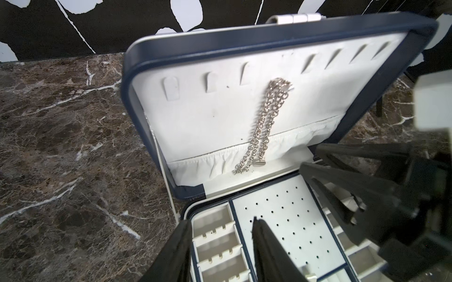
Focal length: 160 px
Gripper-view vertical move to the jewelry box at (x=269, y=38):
up
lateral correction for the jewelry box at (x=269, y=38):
right
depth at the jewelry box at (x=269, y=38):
9.6 centimetres
